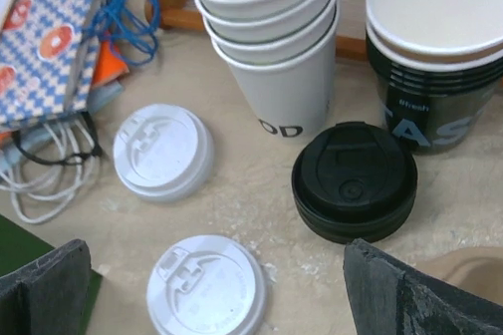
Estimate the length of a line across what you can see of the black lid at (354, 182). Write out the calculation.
Real span: about 8.6 cm
Edge pixels: (292, 182), (416, 182)
Span in pixels = 416 - 292 = 124 px
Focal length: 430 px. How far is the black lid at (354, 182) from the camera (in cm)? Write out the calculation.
Depth = focal length * real span / span in pixels = 430 * 8.6 / 124 = 29.8 cm
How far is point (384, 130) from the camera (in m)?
0.33
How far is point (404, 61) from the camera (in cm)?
23.6
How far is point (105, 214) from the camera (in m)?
0.40
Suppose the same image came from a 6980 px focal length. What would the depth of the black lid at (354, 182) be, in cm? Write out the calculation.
Depth = focal length * real span / span in pixels = 6980 * 8.6 / 124 = 484.1 cm
